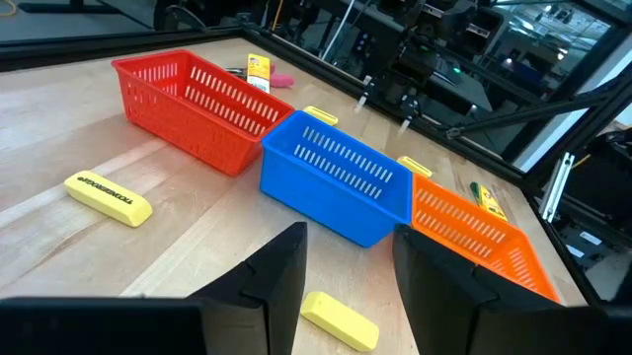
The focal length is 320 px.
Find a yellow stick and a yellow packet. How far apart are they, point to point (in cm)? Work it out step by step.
Yellow stick: pixel (107, 195), depth ≈ 23.3 cm
Yellow packet: pixel (259, 71), depth ≈ 53.8 cm
Gap across the image ≈ 20.3 cm
Depth gap = 53.8 - 23.3 = 30.5 cm
Distance = sqrt(gap across the image^2 + depth gap^2) = sqrt(20.3^2 + 30.5^2) = 36.6 cm
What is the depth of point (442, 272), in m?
0.071
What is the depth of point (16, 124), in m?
0.261
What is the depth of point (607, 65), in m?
2.988
